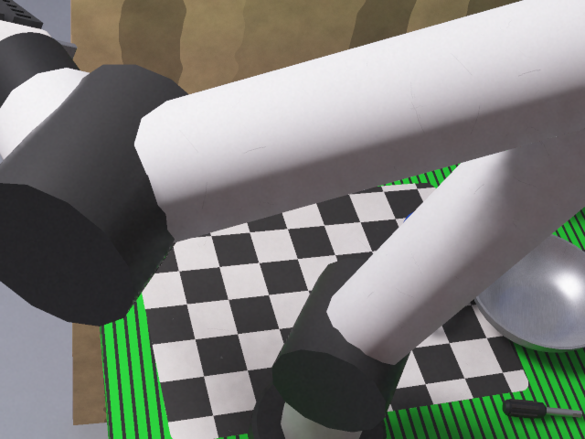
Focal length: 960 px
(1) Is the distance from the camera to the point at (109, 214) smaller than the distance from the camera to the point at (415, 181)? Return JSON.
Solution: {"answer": true}
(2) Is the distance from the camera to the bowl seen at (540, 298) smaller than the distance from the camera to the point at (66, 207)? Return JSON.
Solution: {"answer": false}
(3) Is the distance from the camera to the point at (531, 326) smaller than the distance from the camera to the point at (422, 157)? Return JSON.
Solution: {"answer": false}
